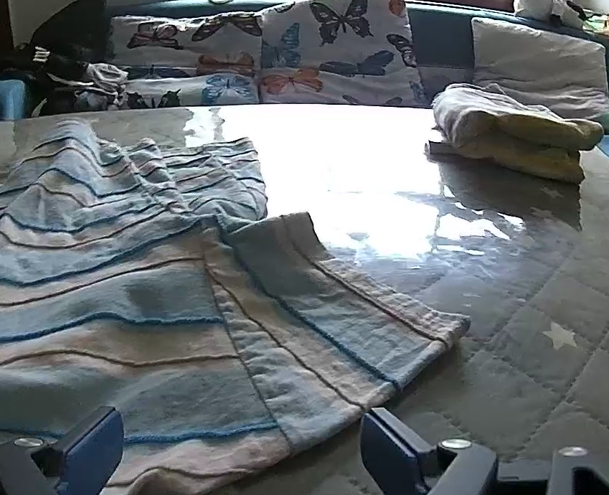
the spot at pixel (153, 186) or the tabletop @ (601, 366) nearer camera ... the tabletop @ (601, 366)
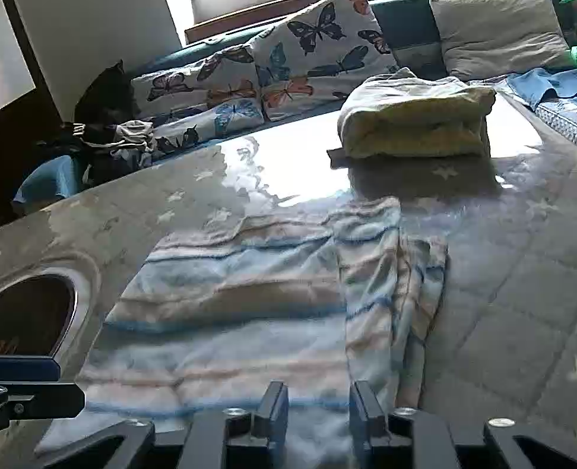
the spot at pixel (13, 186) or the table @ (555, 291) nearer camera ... the table @ (555, 291)
